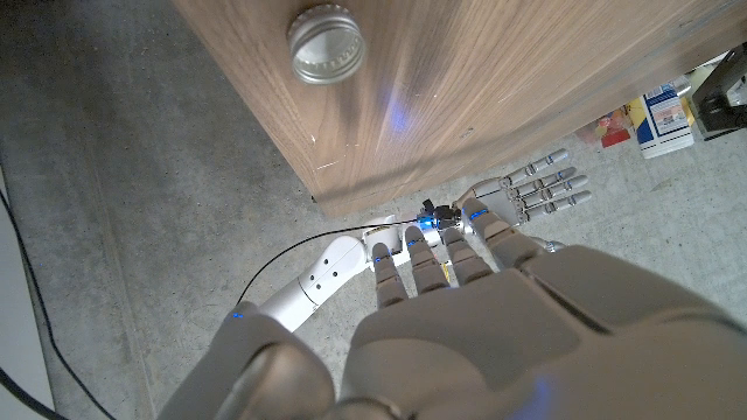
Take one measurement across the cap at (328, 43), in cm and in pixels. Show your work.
True span ≈ 3.6 cm
Opposite edges: (290, 50), (364, 38)
Span in the image = sqrt((364 - 290)^2 + (50 - 38)^2) = 75 px
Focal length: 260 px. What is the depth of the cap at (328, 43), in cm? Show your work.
Distance = focal length * true span / span in the image = 260 * 3.6 / 75 = 12.5 cm
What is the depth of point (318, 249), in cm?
84.9
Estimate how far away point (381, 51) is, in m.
0.164
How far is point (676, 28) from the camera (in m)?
0.275
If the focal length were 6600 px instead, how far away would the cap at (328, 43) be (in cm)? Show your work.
Distance = focal length * true span / span in the image = 6600 * 3.6 / 75 = 316.8 cm
